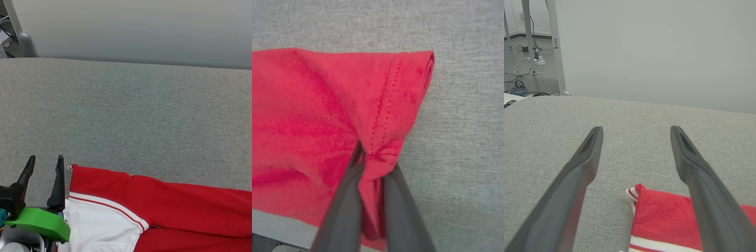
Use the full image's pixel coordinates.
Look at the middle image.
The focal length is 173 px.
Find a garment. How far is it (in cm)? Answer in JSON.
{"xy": [265, 104], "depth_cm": 12.6}
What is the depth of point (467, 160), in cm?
10.8
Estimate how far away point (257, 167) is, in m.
0.15
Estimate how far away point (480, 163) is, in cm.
10.6
